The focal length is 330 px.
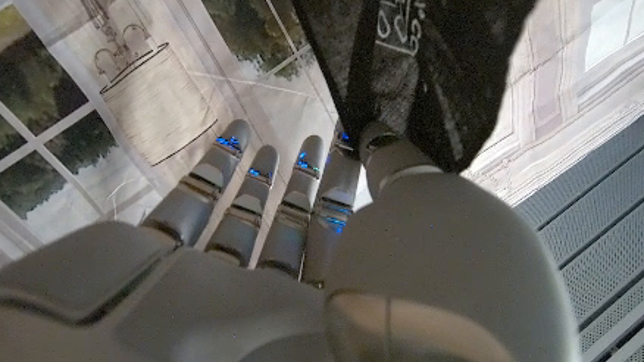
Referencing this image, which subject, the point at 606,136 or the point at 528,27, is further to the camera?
the point at 606,136

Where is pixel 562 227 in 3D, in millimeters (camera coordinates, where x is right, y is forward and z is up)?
(1053, 1459, -191)

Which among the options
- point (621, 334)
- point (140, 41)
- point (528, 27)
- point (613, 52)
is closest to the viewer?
point (140, 41)

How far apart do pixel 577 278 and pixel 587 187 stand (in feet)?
1.816

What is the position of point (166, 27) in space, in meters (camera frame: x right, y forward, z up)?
(-0.197, 0.415, 0.179)

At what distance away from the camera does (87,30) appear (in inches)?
15.83

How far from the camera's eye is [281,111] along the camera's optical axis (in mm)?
455

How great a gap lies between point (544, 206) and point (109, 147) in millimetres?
1800

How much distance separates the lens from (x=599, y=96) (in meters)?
0.640

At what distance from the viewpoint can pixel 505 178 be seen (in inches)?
25.11

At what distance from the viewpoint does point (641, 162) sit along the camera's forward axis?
1.571m

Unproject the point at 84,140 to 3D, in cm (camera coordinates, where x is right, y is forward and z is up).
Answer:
(-32.3, 43.6, 5.0)

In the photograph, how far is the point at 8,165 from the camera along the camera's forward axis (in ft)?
1.354

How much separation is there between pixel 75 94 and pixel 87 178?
0.344 ft

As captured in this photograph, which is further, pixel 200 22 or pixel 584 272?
pixel 584 272

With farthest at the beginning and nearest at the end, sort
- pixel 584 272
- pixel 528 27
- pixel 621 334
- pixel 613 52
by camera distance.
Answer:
1. pixel 584 272
2. pixel 621 334
3. pixel 613 52
4. pixel 528 27

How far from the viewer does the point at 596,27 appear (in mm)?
568

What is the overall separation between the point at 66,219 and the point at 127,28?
261 mm

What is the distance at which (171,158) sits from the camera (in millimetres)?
458

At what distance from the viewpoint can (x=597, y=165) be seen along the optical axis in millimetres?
1671

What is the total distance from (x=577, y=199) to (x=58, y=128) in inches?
75.58

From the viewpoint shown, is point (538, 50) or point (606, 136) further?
point (606, 136)

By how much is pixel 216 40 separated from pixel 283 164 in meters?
0.174
